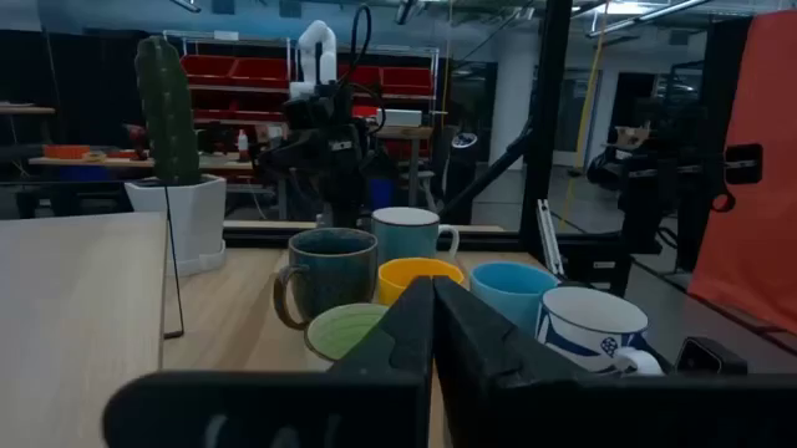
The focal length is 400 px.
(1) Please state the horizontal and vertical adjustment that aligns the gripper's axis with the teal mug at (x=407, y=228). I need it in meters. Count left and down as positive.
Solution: [0.003, 0.128]
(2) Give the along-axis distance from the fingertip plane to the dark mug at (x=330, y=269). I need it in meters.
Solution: 0.278
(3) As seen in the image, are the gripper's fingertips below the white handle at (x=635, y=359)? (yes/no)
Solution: no
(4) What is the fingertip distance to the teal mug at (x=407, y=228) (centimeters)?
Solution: 42.9
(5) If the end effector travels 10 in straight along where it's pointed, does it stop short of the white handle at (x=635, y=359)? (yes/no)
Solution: no
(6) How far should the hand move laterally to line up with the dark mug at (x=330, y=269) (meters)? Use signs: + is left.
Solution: 0.084
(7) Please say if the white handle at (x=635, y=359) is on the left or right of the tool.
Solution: right
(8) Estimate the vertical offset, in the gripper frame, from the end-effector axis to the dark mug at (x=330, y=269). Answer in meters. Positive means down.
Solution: 0.125
